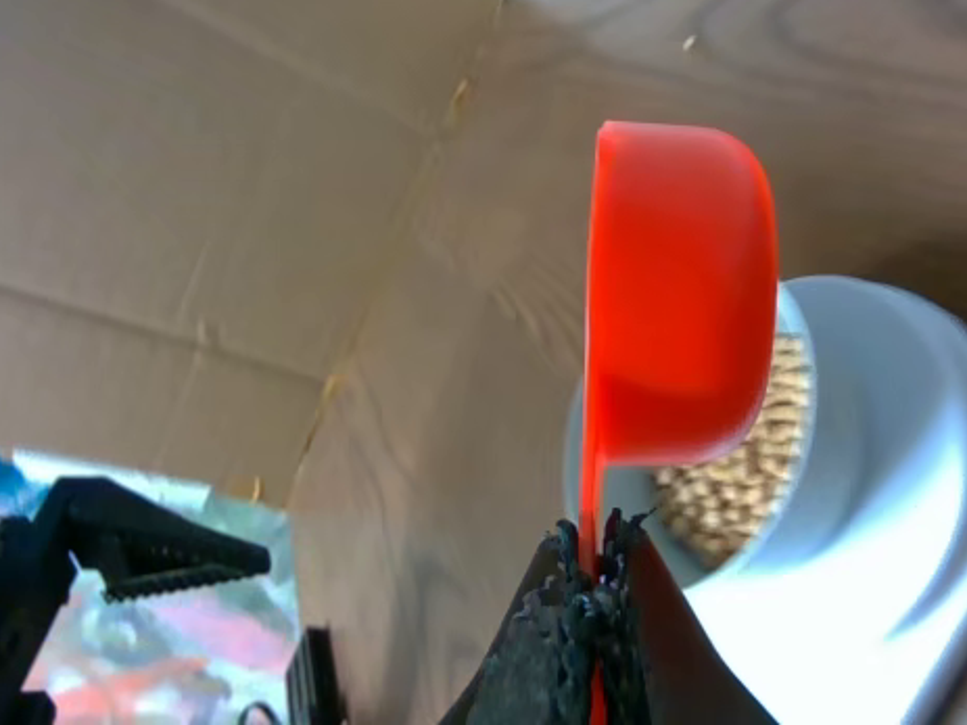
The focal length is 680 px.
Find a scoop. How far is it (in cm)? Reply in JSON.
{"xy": [681, 245], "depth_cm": 9.6}
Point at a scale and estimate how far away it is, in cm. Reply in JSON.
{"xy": [844, 632], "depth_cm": 21.0}
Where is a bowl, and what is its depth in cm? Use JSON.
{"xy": [798, 529], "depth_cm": 20.1}
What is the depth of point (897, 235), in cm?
28.1
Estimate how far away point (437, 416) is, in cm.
62.5
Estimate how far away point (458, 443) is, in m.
0.568
